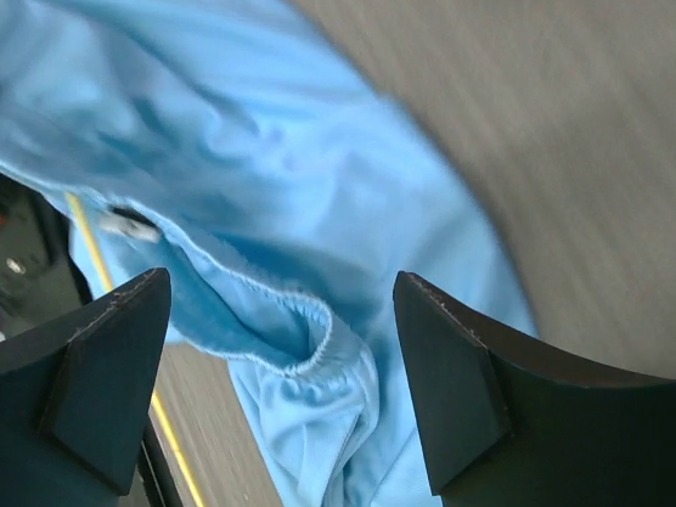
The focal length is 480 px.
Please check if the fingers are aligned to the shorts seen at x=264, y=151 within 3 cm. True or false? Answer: False
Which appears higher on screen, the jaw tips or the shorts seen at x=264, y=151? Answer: The shorts seen at x=264, y=151
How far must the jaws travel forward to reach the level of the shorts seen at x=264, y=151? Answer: Approx. 14.6 cm
